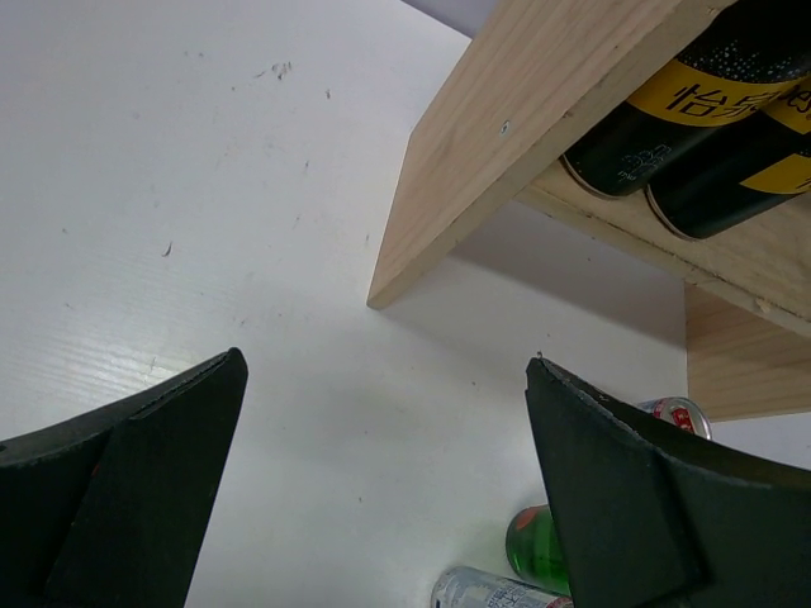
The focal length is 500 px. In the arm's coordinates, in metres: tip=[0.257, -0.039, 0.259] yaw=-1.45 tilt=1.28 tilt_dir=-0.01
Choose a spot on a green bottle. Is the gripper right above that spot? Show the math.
Green bottle: pixel (534, 550)
Spot straight below the gripper: (259, 443)
Gap right in the image ≈ 0.209 m
Gap up in the image ≈ -0.074 m
Image right, in the arm's axes = (cos(yaw), sin(yaw)) = (cos(-1.45), sin(-1.45)) = (0.121, -0.993)
Image up, in the arm's axes = (-sin(yaw), cos(yaw)) = (0.993, 0.121)
Move = gap right * image right + gap up * image up = 0.209 * (0.121, -0.993) + (-0.074) * (0.993, 0.121) = (-0.048, -0.216) m
New position = tip + move = (0.257, -0.039) + (-0.048, -0.216) = (0.209, -0.255) m
Distance to move = sqrt((-0.048)^2 + (-0.216)^2) = 0.221 m
Lined up (within 0.02 m)? 0.221 >= 0.02, so no
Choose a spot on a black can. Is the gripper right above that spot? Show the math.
Black can: pixel (750, 56)
Spot straight below the gripper: (259, 443)
Gap right in the image ≈ 0.116 m
Gap up in the image ≈ 0.114 m
Image right, in the arm's axes = (cos(yaw), sin(yaw)) = (cos(-1.45), sin(-1.45)) = (0.121, -0.993)
Image up, in the arm's axes = (-sin(yaw), cos(yaw)) = (0.993, 0.121)
Move = gap right * image right + gap up * image up = 0.116 * (0.121, -0.993) + 0.114 * (0.993, 0.121) = (0.127, -0.101) m
New position = tip + move = (0.257, -0.039) + (0.127, -0.101) = (0.384, -0.140) m
Distance to move = sqrt(0.127^2 + (-0.101)^2) = 0.162 m
Lined up (within 0.02 m)? 0.162 >= 0.02, so no
